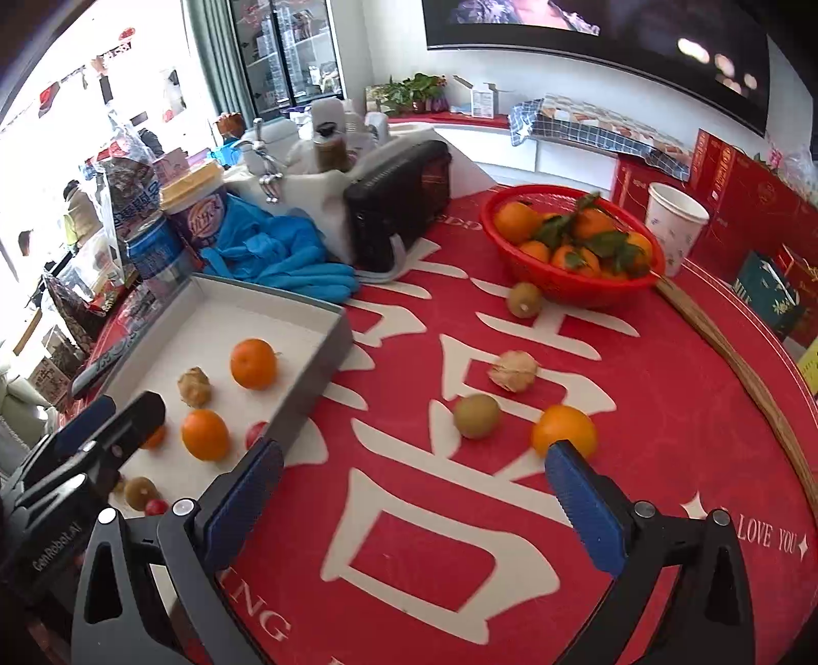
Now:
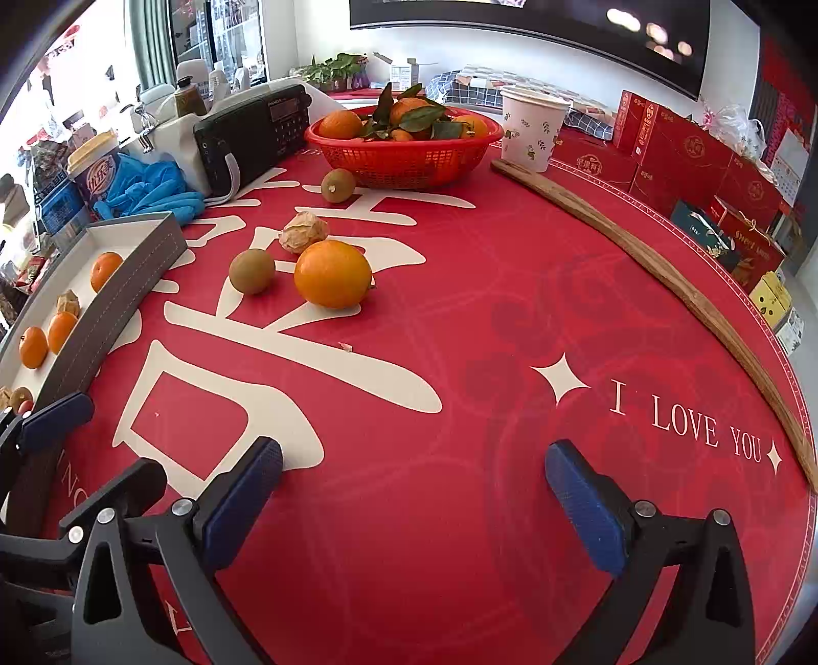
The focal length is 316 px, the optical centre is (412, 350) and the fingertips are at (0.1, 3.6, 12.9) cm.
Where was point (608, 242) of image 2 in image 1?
[727, 369]
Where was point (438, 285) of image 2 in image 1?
[629, 436]
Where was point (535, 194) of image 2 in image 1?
[677, 314]
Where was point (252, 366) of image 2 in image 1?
[492, 515]
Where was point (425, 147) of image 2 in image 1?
[621, 287]
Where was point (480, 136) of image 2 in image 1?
[651, 263]
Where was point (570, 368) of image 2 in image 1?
[700, 502]
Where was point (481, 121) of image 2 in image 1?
[647, 241]
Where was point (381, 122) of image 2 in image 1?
[565, 234]
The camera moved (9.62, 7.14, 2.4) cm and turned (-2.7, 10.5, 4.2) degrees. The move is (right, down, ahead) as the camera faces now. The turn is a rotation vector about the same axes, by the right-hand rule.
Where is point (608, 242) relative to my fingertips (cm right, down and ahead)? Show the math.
In image 1: (727, 369)
Lens distortion: too large to triangulate
Depth by eye ≈ 19.9 cm
Right of the camera ≈ 15.1 cm
Down from the camera ≈ -8.3 cm
Offset = (right, down, depth) - fingertips = (15.1, -8.3, 19.9) - (0.1, 3.6, 12.9) = (15.0, -11.9, 7.0) cm
Between the fingers? no
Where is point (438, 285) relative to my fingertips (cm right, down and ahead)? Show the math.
In image 1: (629, 436)
Lens distortion: too large to triangulate
Depth by eye ≈ 16.4 cm
Right of the camera = (x - centre x) * depth / focal length = (438 - 412) * 16.4 / 316 = 1.3 cm
Down from the camera = (y - centre y) * depth / focal length = (285 - 350) * 16.4 / 316 = -3.4 cm
Offset = (right, down, depth) - fingertips = (1.3, -3.4, 16.4) - (0.1, 3.6, 12.9) = (1.2, -7.0, 3.5) cm
Between the fingers? no
